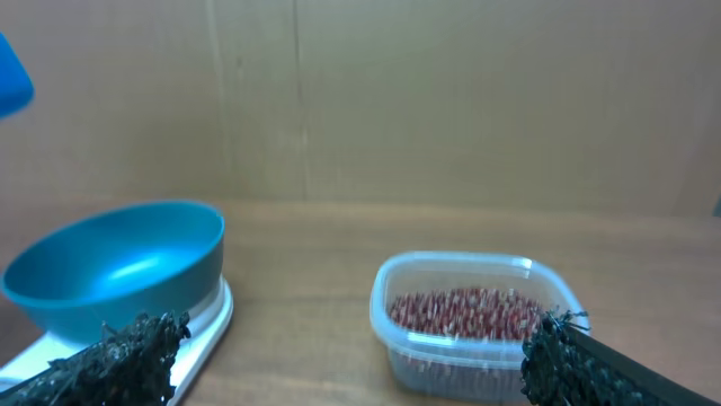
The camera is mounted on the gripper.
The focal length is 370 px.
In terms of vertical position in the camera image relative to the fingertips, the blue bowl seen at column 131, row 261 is further up.
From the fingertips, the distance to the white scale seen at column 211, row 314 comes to 28.2 cm.
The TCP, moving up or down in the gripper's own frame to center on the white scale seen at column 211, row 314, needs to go 16.1 cm down.
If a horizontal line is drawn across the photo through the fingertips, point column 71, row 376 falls below it.
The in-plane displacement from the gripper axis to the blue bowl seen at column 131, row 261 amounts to 24.2 cm left and 14.6 cm down.
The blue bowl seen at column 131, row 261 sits 37.7 cm from the gripper's fingertips.
